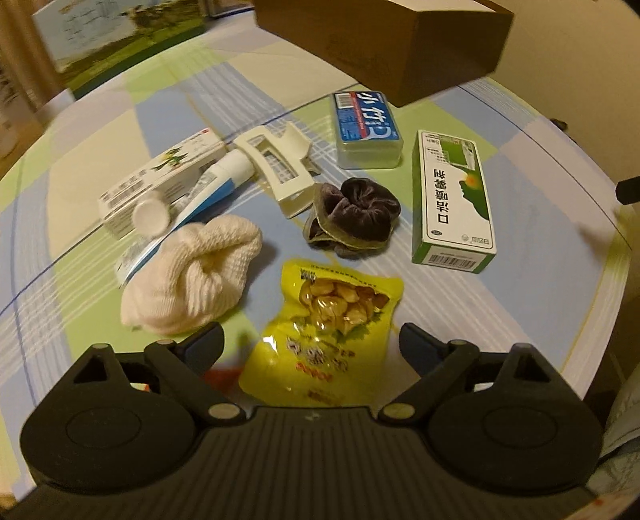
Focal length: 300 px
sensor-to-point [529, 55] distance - 534 mm
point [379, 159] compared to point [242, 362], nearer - point [242, 362]
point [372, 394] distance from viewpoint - 159 mm
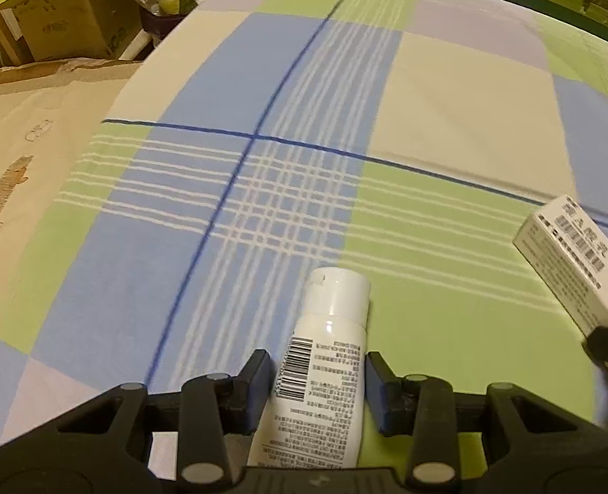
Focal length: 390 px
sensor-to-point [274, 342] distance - 176 mm
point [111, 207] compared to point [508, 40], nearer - point [111, 207]
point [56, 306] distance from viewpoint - 186 mm
